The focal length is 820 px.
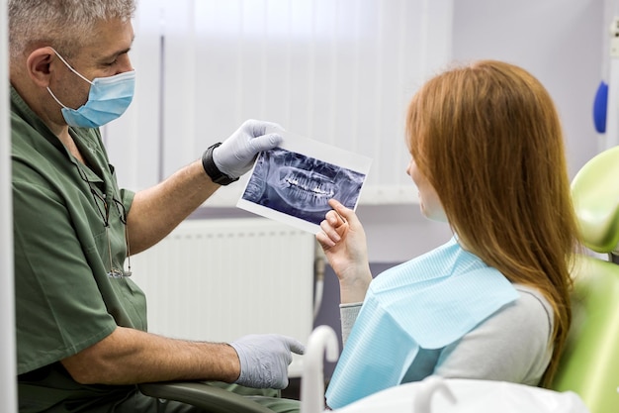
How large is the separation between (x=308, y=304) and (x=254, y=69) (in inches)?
31.6

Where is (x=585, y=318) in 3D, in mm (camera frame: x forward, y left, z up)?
(1252, -422, -170)

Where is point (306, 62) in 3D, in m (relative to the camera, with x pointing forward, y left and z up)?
(2.67, 0.01, 0.47)

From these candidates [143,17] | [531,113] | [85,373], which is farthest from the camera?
[143,17]

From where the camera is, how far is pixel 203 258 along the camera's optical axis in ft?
8.68

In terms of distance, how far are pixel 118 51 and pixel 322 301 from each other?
160cm

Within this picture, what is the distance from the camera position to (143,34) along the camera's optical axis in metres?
2.51

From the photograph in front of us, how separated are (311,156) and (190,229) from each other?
1.09m

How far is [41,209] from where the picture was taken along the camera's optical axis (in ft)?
4.41

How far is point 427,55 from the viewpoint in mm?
2762

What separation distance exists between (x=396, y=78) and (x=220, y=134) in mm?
621

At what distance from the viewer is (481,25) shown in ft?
9.53

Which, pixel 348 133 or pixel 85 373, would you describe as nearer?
pixel 85 373

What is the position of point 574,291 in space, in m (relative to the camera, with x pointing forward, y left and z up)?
(1.32, -0.43, -0.14)

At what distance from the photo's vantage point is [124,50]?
1624 mm

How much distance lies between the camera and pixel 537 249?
1.21 m

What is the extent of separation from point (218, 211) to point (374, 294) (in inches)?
59.2

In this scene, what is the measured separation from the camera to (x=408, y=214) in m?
2.95

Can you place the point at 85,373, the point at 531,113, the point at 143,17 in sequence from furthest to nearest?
the point at 143,17
the point at 85,373
the point at 531,113

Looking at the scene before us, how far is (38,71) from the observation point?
5.03 ft

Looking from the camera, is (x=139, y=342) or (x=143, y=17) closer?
(x=139, y=342)

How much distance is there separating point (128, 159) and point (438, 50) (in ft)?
3.59
